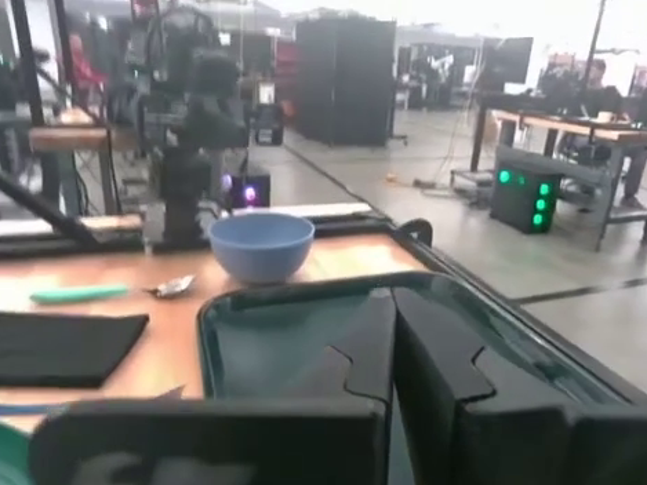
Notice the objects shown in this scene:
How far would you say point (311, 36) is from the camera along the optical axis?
16.919 ft

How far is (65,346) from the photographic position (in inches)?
18.24

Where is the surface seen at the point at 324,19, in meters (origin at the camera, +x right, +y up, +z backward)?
(0.020, 2.537, -5.090)

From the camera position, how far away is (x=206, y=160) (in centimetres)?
70.8

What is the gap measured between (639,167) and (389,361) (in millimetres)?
4167

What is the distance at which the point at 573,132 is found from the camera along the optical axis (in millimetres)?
3054

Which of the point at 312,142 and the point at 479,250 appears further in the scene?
the point at 312,142

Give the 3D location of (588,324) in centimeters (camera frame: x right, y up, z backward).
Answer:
(134.6, -41.7, -221.0)

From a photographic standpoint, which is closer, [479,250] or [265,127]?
[265,127]

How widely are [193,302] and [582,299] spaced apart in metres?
2.504

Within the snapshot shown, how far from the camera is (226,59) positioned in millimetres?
565

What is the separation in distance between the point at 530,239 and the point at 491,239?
316mm

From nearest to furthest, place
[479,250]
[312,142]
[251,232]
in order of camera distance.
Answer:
[251,232], [479,250], [312,142]

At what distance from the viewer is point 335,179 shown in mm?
4536

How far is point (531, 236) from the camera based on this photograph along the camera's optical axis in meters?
3.399

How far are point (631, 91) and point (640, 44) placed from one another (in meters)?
0.733

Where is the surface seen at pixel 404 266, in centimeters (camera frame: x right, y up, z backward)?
(13.0, -3.8, -70.9)

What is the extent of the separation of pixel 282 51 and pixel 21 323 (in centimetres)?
520.2

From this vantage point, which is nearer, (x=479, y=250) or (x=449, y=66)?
(x=479, y=250)

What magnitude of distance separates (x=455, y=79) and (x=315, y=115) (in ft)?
5.757

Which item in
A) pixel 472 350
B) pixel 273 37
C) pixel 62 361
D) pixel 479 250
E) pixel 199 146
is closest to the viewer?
pixel 472 350

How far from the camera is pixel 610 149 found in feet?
10.445

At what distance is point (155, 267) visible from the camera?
2.190 feet
